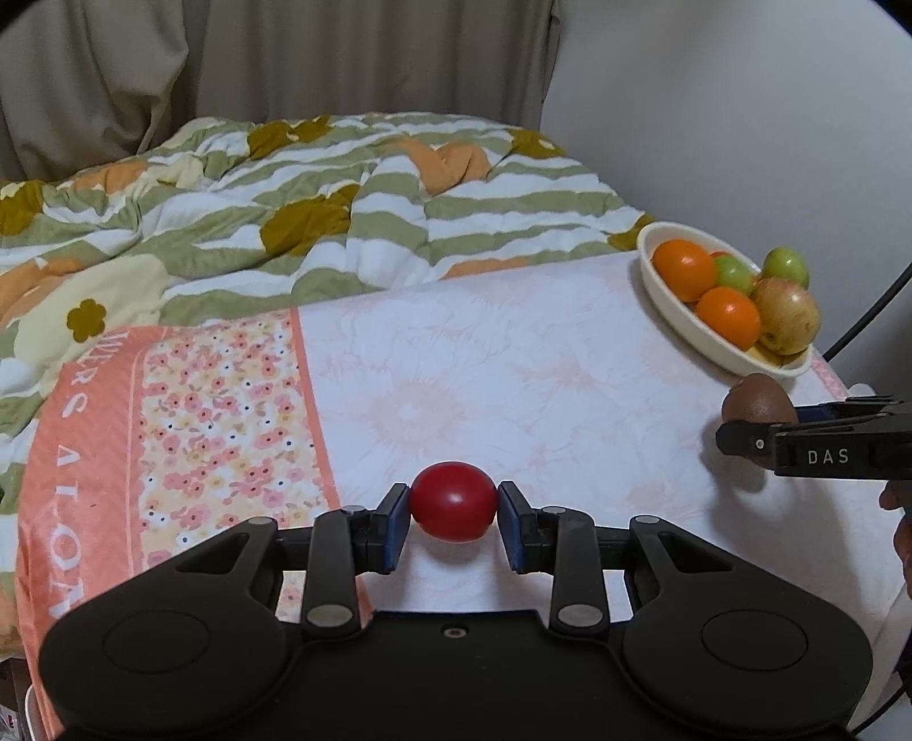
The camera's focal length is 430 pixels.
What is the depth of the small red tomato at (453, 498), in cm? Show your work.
Actual size: about 2.9 cm
Edges: (445, 541), (461, 462)
Apparent size = sqrt((461 - 445)^2 + (541 - 462)^2) = 81 px
Distance from the camera = focal length * actual size / apparent size = 430 * 2.9 / 81 = 15.4 cm
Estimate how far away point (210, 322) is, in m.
0.48
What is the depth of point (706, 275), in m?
0.30
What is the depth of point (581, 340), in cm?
28.9
